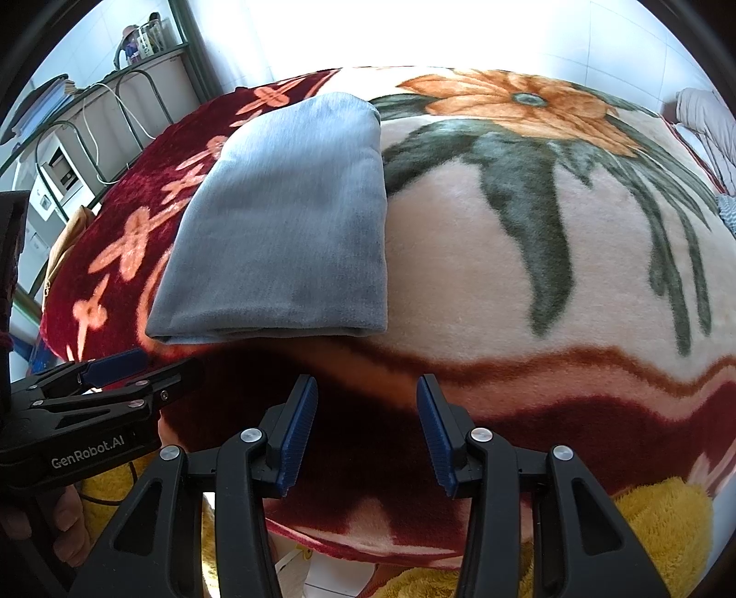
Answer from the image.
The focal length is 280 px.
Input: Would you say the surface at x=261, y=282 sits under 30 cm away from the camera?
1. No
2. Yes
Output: 2. Yes
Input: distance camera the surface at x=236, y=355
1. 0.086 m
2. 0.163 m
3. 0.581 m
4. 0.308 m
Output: 2. 0.163 m
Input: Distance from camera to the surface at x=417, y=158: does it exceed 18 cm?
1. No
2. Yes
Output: 2. Yes
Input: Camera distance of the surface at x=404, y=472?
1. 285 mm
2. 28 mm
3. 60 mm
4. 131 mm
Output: 4. 131 mm
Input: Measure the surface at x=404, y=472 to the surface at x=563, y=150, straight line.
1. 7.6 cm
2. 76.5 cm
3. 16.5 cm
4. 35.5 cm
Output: 4. 35.5 cm
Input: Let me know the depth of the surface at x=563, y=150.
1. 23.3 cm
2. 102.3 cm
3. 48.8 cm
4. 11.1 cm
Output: 1. 23.3 cm
